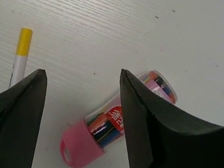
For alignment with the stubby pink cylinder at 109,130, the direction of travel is right.
